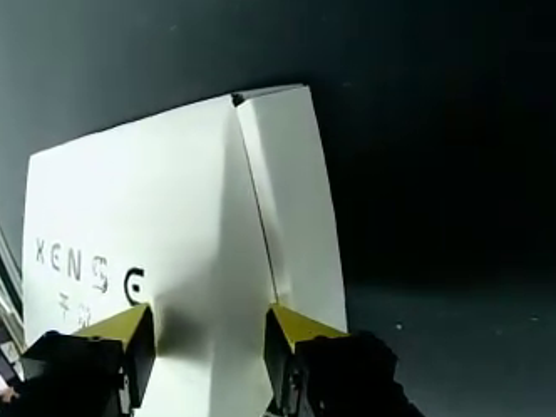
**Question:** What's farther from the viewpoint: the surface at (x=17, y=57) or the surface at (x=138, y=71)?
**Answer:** The surface at (x=17, y=57).

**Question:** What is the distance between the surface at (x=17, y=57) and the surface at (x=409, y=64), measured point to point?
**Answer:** Looks like 33.8 centimeters.

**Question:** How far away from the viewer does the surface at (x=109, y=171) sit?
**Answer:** Close to 13.3 centimeters.

